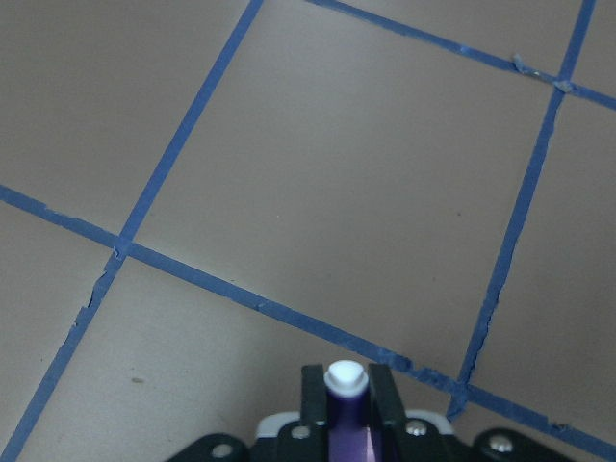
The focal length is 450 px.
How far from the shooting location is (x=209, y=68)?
1.125 ft

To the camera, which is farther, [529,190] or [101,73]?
[101,73]

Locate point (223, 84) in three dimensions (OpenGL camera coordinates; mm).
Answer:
(-66, 113, -339)

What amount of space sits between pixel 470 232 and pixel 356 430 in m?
0.225

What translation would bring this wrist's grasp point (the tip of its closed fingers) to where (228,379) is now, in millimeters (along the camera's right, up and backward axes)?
(-64, -36, -123)

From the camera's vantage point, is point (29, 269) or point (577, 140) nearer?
point (29, 269)

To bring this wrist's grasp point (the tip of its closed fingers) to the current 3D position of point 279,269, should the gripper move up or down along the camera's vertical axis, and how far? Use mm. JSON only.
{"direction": "up", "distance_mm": 32}

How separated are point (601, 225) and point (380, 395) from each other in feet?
0.858

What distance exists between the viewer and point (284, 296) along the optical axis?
29.7cm

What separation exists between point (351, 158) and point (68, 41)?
24.1 centimetres

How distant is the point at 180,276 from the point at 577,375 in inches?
10.47

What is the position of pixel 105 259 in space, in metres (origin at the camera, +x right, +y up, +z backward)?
(-0.140, -0.018, -0.304)

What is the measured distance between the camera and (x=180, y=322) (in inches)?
11.52

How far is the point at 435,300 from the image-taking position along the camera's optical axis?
29.6 cm

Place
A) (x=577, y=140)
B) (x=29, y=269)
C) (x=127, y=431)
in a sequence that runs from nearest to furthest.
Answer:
(x=127, y=431) → (x=29, y=269) → (x=577, y=140)

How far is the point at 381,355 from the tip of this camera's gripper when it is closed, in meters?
0.133

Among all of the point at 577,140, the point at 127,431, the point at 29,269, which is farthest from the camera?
the point at 577,140

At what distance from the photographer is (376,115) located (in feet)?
1.091

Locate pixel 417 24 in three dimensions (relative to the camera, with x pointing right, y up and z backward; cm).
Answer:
(8.4, 16.5, -35.3)

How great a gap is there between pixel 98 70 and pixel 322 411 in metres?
0.325

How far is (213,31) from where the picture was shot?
35.2 cm

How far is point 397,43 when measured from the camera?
0.349 m

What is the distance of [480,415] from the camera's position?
0.912 feet

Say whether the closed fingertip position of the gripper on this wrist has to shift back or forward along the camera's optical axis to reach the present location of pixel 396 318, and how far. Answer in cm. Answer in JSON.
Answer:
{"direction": "forward", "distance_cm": 13.3}

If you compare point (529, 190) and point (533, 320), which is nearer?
point (533, 320)

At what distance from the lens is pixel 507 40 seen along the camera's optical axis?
1.147 ft

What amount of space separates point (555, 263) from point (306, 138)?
194mm
